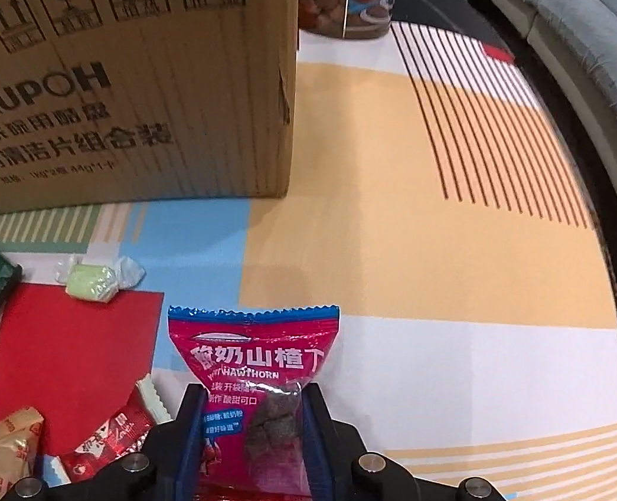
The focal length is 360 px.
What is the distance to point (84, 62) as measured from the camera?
0.09 m

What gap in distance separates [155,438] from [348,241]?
0.13 meters

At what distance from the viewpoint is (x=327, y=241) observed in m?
0.18

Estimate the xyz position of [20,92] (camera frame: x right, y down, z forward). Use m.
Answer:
(-0.103, -0.065, 0.095)

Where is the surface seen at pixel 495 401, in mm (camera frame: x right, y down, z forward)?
(92, 67, 147)

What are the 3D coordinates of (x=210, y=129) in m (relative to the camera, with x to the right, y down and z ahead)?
(-0.037, -0.048, 0.134)

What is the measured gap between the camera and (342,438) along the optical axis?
0.09 meters

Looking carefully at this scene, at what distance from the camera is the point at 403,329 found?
159 millimetres

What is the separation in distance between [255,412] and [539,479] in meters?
0.15

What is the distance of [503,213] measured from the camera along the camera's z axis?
19.8cm

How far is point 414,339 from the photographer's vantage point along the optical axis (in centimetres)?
15.8

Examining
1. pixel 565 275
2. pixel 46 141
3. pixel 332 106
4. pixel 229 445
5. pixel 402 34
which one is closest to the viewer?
pixel 229 445

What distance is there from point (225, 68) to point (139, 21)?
0.108ft

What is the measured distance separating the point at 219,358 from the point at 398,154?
0.16 meters

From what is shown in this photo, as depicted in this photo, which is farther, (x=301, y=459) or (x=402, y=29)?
(x=402, y=29)

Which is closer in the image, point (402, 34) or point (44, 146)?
point (44, 146)

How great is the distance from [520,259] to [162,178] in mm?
196

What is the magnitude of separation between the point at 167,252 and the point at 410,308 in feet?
0.39

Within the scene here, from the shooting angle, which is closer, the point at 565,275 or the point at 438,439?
the point at 438,439

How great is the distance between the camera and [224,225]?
6.94 inches

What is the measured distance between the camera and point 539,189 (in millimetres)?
214

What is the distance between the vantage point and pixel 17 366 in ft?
0.43

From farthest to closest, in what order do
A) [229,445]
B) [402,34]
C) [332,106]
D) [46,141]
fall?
[402,34], [332,106], [46,141], [229,445]
